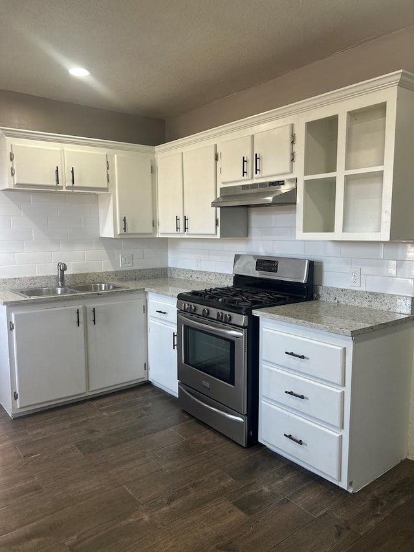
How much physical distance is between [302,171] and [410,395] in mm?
1516

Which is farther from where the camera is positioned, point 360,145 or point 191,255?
point 191,255

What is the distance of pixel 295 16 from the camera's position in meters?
2.26

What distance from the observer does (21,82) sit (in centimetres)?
324

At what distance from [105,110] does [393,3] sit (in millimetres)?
2674

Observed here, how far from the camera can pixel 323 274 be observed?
2.90 metres

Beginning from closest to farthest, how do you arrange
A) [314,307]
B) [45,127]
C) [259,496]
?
[259,496] → [314,307] → [45,127]

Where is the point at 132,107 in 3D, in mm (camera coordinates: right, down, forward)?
(-712, -1603, 3939)

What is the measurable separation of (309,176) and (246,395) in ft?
4.68

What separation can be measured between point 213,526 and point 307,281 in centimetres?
162

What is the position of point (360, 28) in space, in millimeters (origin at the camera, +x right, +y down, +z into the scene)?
(887, -1427, 2387)

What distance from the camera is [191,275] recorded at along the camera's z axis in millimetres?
4164

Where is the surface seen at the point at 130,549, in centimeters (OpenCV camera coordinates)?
(-34, 122, 184)

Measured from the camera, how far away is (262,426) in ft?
8.56

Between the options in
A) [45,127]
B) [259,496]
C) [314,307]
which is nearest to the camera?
[259,496]

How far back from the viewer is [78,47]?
103 inches

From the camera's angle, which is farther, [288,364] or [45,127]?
[45,127]

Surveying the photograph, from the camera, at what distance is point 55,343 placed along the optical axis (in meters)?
3.21

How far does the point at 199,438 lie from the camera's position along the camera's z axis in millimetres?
2795

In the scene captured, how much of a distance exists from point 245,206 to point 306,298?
87cm

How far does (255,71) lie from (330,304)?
70.0 inches

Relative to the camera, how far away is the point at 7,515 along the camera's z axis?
2.06 m

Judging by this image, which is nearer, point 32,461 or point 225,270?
point 32,461
